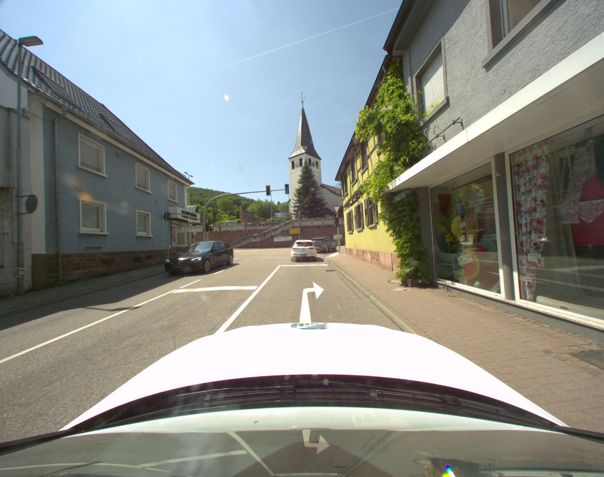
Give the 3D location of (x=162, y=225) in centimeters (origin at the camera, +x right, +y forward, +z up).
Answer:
(-973, 1531, 80)

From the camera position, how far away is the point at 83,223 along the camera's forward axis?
9514 millimetres

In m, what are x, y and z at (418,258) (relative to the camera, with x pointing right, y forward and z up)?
(2.98, 6.00, -0.56)

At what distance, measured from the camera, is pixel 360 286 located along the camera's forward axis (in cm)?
668

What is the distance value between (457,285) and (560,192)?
7.75 ft

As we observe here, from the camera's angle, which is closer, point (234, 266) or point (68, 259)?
point (68, 259)

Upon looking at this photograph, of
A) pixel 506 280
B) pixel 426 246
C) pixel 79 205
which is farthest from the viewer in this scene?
pixel 79 205

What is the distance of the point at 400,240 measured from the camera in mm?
6050

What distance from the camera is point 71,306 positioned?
19.6 ft

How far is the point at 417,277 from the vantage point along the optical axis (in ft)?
19.3

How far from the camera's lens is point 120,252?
37.3 feet

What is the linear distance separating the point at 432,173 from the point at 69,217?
1272cm

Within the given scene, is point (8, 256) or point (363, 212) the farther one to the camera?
point (363, 212)

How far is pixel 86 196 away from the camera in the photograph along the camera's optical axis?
31.8 ft

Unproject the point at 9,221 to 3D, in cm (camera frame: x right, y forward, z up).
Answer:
(-933, 711, 49)

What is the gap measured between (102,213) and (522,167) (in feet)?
48.3

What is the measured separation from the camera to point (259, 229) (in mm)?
46618

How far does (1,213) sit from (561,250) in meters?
14.1

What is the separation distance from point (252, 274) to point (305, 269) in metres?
2.66

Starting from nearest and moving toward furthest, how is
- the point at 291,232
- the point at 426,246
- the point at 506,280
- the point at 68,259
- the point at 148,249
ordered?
the point at 506,280
the point at 426,246
the point at 68,259
the point at 148,249
the point at 291,232

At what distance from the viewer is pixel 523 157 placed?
356 cm

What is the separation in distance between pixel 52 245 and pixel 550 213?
13946 millimetres

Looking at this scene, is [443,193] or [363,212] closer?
[443,193]
